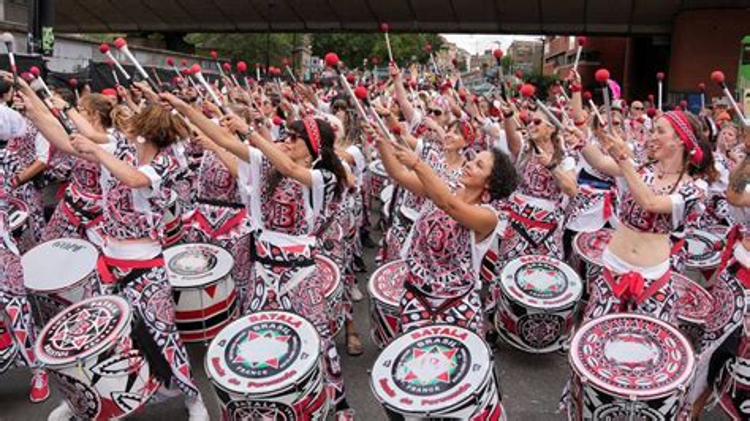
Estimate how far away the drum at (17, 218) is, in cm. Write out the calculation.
Edge pixels: (12, 197), (17, 234)
True size ≈ 29.4 cm
Size in pixels = √((17 - 12)² + (234 - 197)²) = 37 px
Focal length ≈ 650 px
Distance = focal length × true size / size in pixels = 650 × 29.4 / 37 = 516.5 cm
